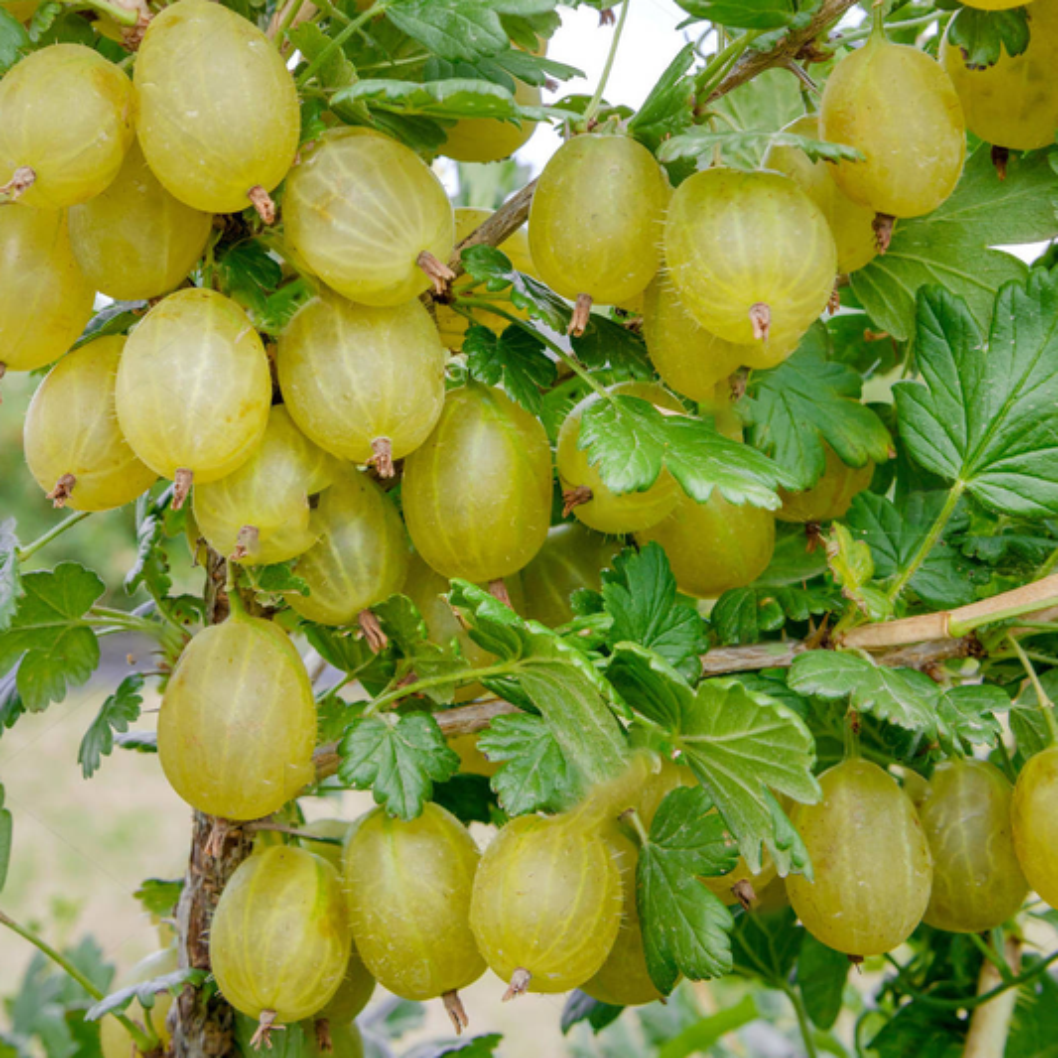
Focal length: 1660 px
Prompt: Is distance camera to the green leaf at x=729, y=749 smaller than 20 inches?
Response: Yes.

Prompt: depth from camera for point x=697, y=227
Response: The distance from the camera to point x=697, y=227 is 8.0 inches.

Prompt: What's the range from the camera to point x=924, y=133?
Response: The camera is separated from point x=924, y=133 by 8.2 inches.

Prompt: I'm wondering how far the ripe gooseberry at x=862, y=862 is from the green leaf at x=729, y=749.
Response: The ripe gooseberry at x=862, y=862 lies at a distance from the green leaf at x=729, y=749 of about 1.2 inches.

